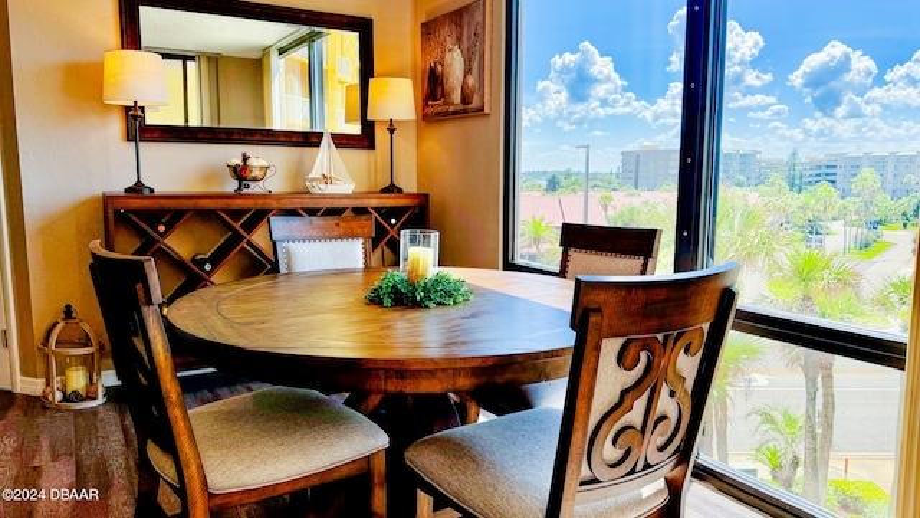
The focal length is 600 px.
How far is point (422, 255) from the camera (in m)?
1.862
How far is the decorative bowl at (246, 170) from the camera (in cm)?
340.6
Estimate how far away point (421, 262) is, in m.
1.830
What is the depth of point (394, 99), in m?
3.604
